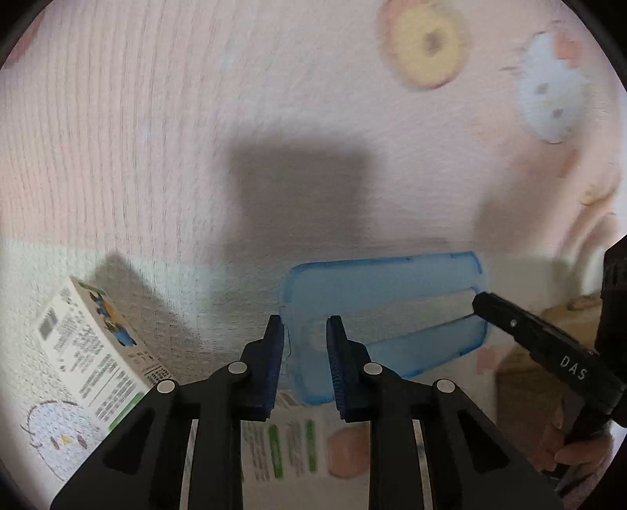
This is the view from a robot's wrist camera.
- Find the depth of the point at <247, 323>.
- About 17.0 cm
- I want to know how far the point at <120, 373> is from the camera.
- About 9.5 cm
- the depth at the point at <341, 137>?
- About 14.7 cm
- I need the actual distance from the point at <259, 303> to the point at <247, 323>, not the on-screen one.
- About 1.8 cm
- Who's closer to the camera, the point at <379, 379> or the point at <401, 434>?
- The point at <401, 434>
- Find the depth of the point at <259, 303>.
- About 17.7 cm
- Guess how far the point at <351, 402> is from the lens.
- About 6.5 cm
- Let me check the distance from the point at <341, 137> to the point at <351, 402>.
- About 15.2 cm
